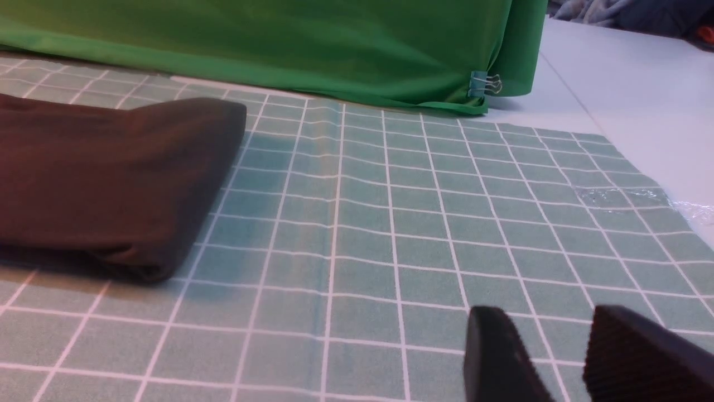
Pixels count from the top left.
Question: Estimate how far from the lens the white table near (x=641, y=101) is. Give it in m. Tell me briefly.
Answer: The white table near (x=641, y=101) sits 0.633 m from the camera.

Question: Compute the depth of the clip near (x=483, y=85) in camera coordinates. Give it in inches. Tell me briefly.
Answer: The distance from the camera to the clip near (x=483, y=85) is 20.0 in.

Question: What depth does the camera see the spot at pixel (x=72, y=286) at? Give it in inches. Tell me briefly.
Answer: Measured from the camera, the spot at pixel (x=72, y=286) is 10.7 in away.

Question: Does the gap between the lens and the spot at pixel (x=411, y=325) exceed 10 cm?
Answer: yes

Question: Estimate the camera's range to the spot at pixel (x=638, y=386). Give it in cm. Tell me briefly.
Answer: In this image, the depth of the spot at pixel (x=638, y=386) is roughly 9.0 cm.

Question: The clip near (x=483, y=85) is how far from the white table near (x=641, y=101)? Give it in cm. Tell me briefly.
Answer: distance from the white table near (x=641, y=101) to the clip near (x=483, y=85) is roughly 25.7 cm

